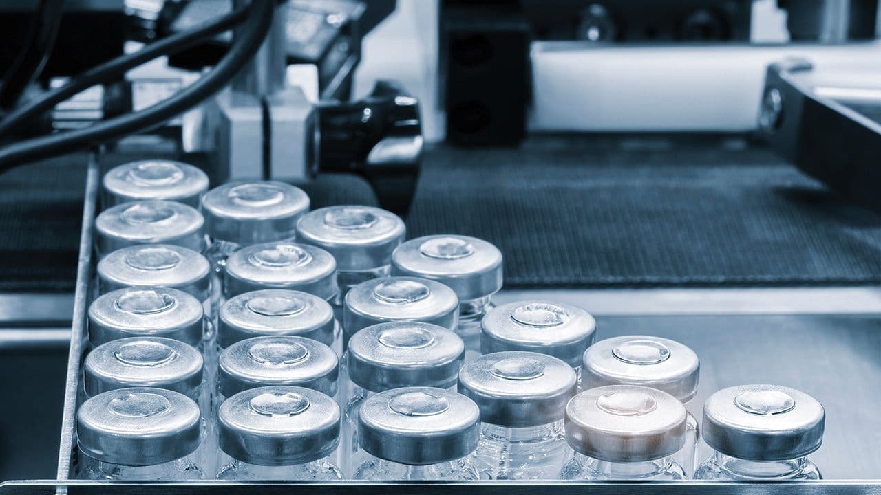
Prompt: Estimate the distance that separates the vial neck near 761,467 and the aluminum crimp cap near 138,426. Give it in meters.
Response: Measured in 3D, the distance from the vial neck near 761,467 to the aluminum crimp cap near 138,426 is 0.107 meters.

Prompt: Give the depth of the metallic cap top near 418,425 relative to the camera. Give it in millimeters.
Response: Measured from the camera, the metallic cap top near 418,425 is 297 millimeters away.

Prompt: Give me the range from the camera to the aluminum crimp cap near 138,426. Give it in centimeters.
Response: The range from the camera to the aluminum crimp cap near 138,426 is 29.5 centimeters.

